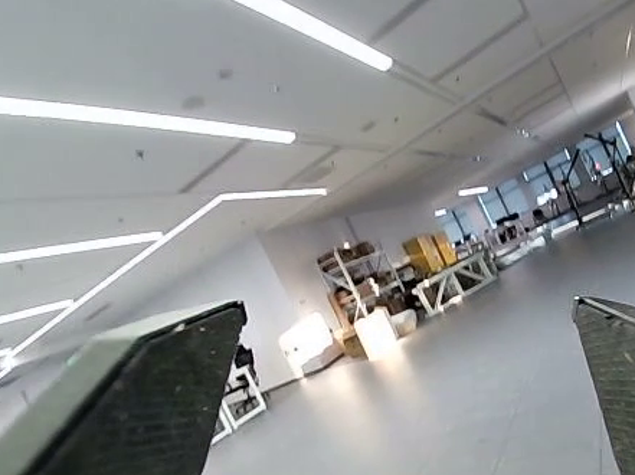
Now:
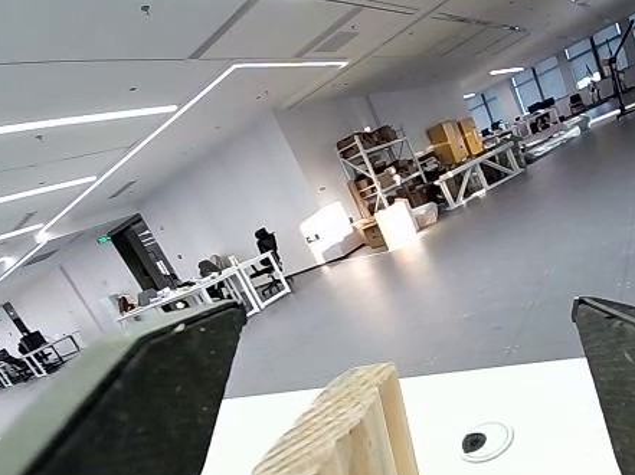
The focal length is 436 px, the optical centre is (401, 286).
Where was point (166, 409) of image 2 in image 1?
on the gripper
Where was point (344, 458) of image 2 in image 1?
out of view
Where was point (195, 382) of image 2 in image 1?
on the gripper
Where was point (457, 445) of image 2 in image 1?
out of view
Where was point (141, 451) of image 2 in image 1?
on the gripper
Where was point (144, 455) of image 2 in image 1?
on the gripper
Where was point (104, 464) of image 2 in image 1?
on the gripper
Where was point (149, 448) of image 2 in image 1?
on the gripper
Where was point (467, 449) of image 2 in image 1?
out of view
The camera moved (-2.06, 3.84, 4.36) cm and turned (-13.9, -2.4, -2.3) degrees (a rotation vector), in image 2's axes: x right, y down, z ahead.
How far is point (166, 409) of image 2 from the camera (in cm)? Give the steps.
In image 1: it moves with the camera, so can't triangulate
Depth by eye: about 7.2 cm
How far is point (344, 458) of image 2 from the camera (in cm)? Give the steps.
In image 1: out of view, so can't triangulate
Depth by eye: about 8.8 cm
